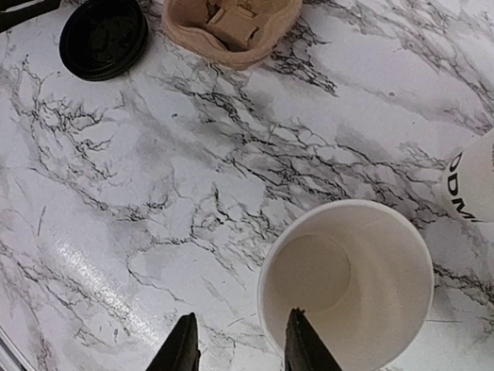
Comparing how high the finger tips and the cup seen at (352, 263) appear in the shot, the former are lower.
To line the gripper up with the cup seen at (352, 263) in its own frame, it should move 88 mm to the right and 85 mm down.
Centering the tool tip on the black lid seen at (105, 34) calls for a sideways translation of 130 mm to the left.
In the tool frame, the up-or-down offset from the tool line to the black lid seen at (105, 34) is 78 mm up.
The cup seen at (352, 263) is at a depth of 235 mm.
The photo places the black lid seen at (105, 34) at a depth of 284 mm.
